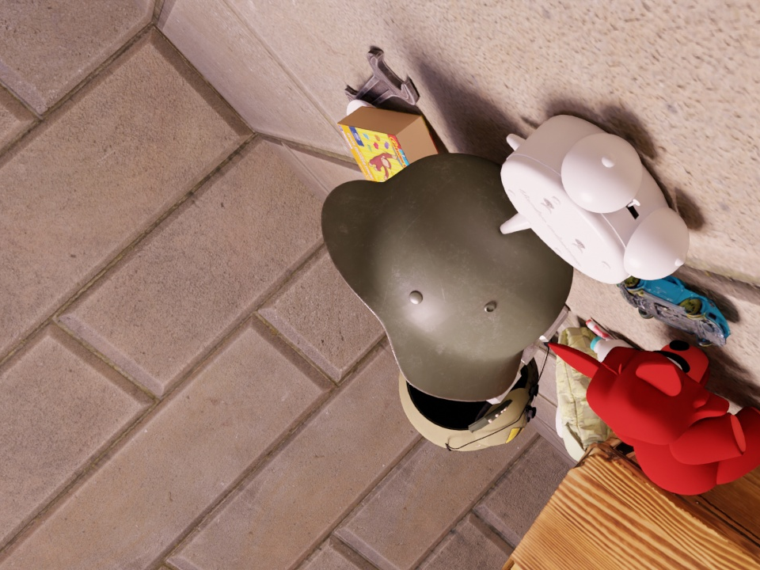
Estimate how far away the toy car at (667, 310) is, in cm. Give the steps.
Edges: (618, 284), (729, 336)
Actual span: about 10.0 cm
Apparent span = sqrt((729 - 618)^2 + (336 - 284)^2) = 123 px
Focal length: about 730 px
Depth = focal length * actual span / apparent span = 730 * 10.0 / 123 = 59.3 cm
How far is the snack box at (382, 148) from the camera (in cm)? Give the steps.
Edges: (352, 156), (424, 120)
Actual span: about 9.4 cm
Apparent span = sqrt((424 - 352)^2 + (156 - 120)^2) = 80 px
Depth = focal length * actual span / apparent span = 730 * 9.4 / 80 = 85.8 cm
